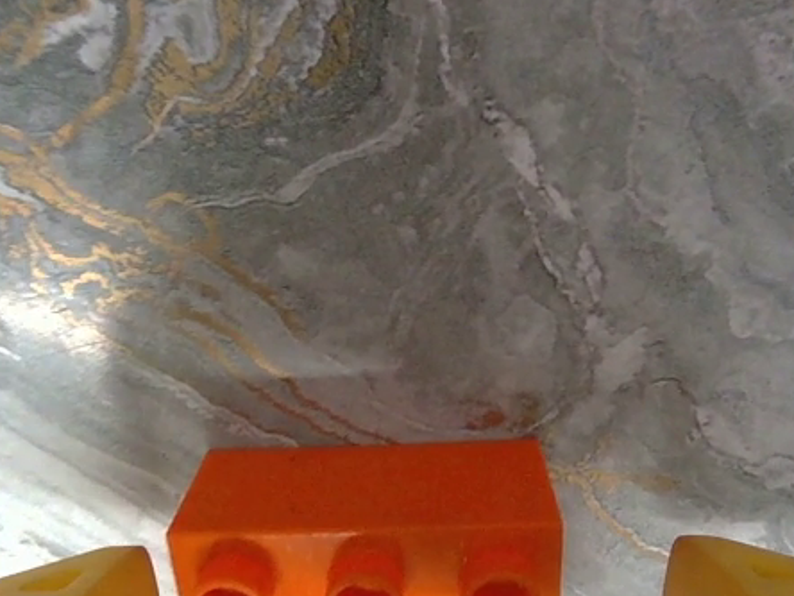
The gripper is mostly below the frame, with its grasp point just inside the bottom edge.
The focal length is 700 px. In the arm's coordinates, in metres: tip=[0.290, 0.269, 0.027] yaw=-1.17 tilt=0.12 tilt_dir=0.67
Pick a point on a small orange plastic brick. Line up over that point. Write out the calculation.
Small orange plastic brick: at (369, 587)
Where the gripper would land: (412, 576)
Offset right in the image ≈ -0.005 m
Offset up in the image ≈ 0.006 m
Image right, in the arm's axes = (cos(yaw), sin(yaw)) = (cos(-1.17), sin(-1.17)) = (0.390, -0.921)
Image up, in the arm's axes = (-sin(yaw), cos(yaw)) = (0.921, 0.390)
Move = offset right × image right + offset up × image up = -0.005 × (0.390, -0.921) + 0.006 × (0.921, 0.390) = (0.004, 0.007) m
Target = tip + move = (0.290, 0.269) + (0.004, 0.007) = (0.294, 0.276) m
Distance to move = √(0.004² + 0.007²) = 0.008 m
Lined up to begin with (within 0.02 m)? 0.008 < 0.02, so yes
